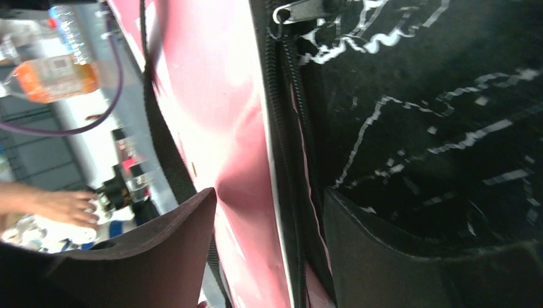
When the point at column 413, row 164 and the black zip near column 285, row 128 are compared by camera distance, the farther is the black zip near column 285, row 128.
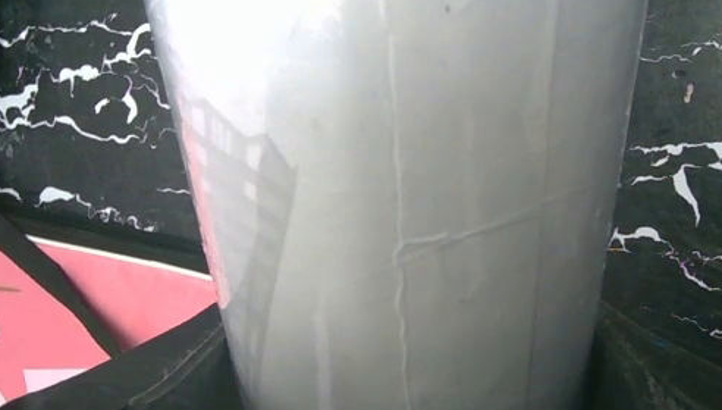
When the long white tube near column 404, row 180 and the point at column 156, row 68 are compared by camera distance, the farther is the point at column 156, row 68.
